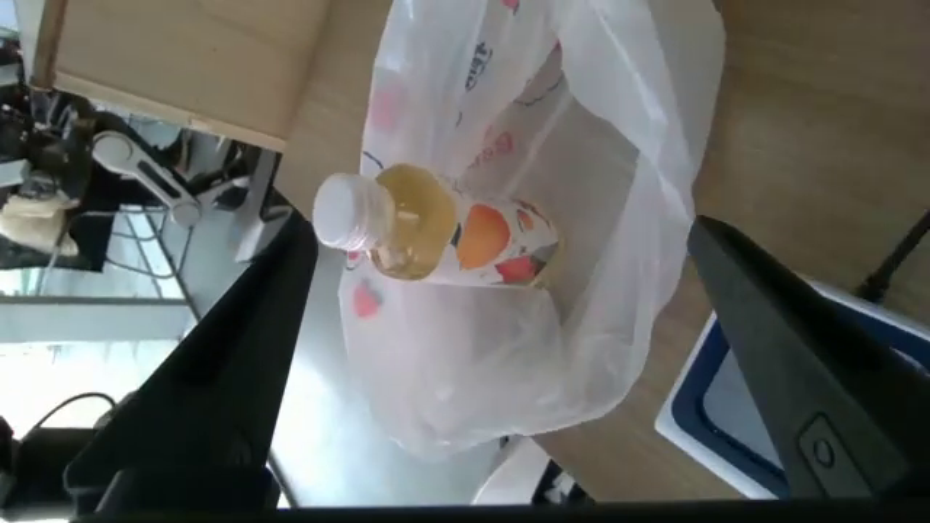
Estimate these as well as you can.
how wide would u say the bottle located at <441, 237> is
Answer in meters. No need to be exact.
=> 0.06
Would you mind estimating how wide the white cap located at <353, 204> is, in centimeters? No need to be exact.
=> 4
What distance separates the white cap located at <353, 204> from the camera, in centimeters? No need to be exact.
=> 24
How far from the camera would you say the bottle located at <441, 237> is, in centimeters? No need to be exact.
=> 27
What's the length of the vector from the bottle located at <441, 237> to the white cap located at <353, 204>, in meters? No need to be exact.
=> 0.06
